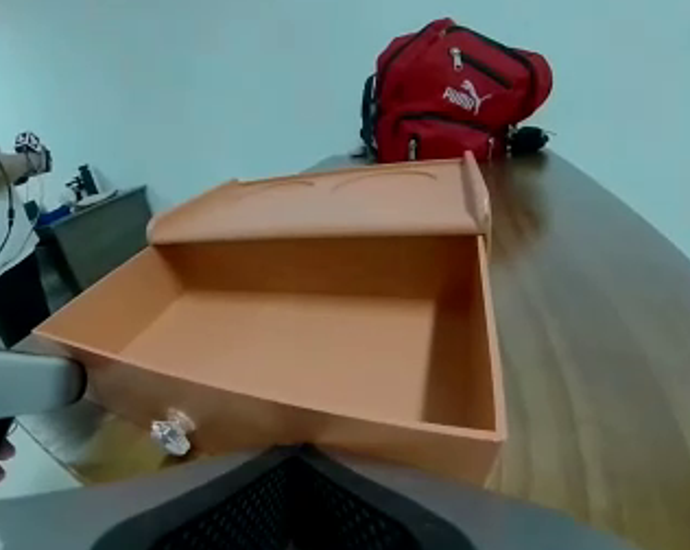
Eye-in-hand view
Depth-wise, of the spot at pixel <570, 455> and the drawer at <298, 317>, the nearer is the spot at pixel <570, 455>.
Judging by eye, the spot at pixel <99, 136> is one hundred nineteen centimetres from the camera.
The spot at pixel <570, 455> and the drawer at <298, 317> sit about sixteen centimetres from each other.
From the lens, the spot at pixel <472, 142> is about sixty-one centimetres away.
